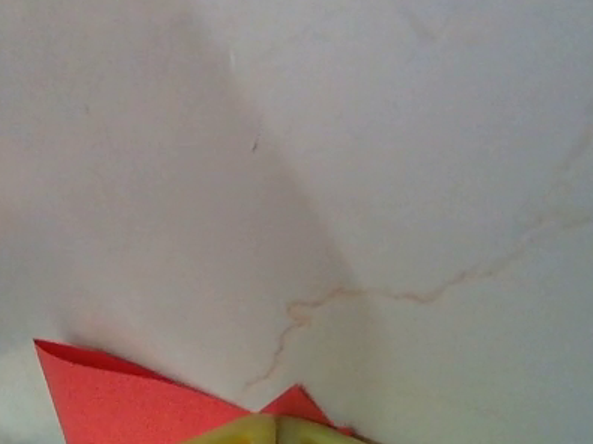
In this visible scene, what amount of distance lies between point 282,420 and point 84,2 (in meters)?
0.073

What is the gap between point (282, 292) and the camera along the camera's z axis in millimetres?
85

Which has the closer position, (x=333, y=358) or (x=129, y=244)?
(x=333, y=358)

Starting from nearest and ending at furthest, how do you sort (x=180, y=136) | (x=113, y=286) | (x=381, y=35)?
(x=381, y=35)
(x=180, y=136)
(x=113, y=286)

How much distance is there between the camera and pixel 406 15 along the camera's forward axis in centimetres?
6.1

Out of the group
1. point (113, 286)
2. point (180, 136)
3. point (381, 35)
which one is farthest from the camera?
point (113, 286)

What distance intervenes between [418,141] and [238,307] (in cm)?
4.2

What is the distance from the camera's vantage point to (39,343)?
0.424 feet

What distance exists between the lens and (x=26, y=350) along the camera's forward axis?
0.155 metres

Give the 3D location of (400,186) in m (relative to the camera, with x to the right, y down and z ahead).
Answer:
(0.012, -0.004, 0.068)

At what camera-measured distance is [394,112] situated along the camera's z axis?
65 mm

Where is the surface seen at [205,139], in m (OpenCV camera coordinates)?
(-0.013, -0.012, 0.085)

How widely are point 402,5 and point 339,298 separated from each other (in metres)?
0.037

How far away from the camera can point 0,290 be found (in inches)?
6.05

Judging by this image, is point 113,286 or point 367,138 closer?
point 367,138

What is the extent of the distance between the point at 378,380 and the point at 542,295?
0.027m

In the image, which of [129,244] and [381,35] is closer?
[381,35]

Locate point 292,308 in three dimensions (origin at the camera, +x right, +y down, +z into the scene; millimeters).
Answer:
(-1, 13, 85)

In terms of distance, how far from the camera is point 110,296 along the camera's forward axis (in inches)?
4.61

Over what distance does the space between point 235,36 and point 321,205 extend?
0.025 metres

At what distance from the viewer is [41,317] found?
0.142 metres

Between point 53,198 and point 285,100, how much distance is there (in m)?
0.067

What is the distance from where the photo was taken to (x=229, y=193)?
0.281 ft
